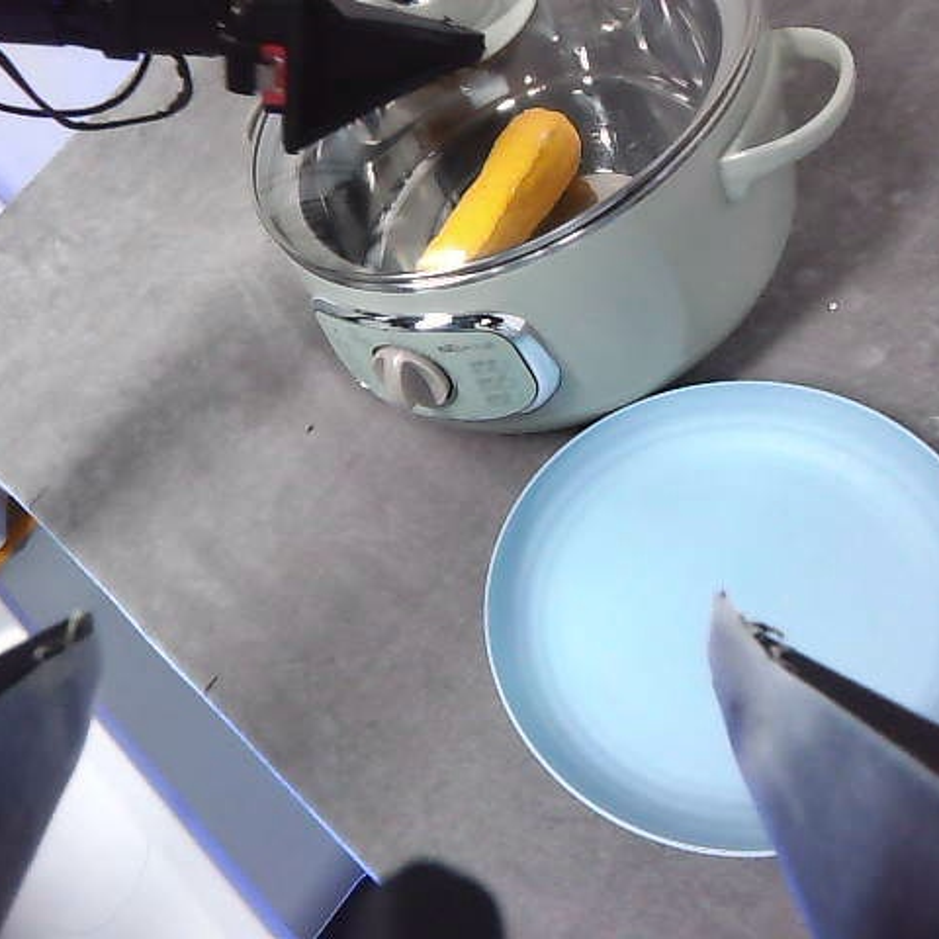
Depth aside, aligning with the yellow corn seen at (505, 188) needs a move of 4.7 centimeters right and 4.3 centimeters up.
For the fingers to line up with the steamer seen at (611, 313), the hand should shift 8.3 centimeters right.
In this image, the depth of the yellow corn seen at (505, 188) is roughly 43.9 centimeters.
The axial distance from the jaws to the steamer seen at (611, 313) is 25.0 centimeters.
